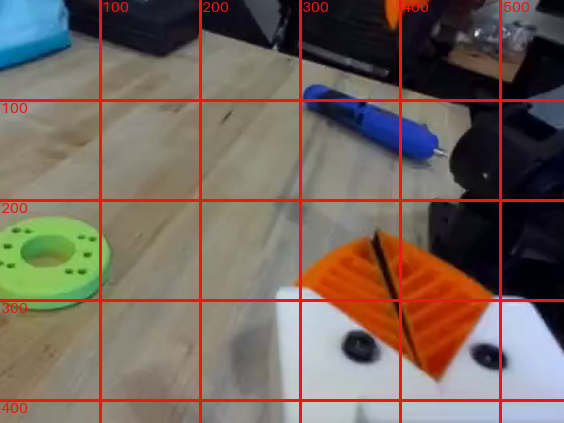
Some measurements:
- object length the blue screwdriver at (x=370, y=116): 0.21 metres
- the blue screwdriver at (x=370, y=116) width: 0.04 metres
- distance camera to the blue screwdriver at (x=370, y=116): 0.66 metres
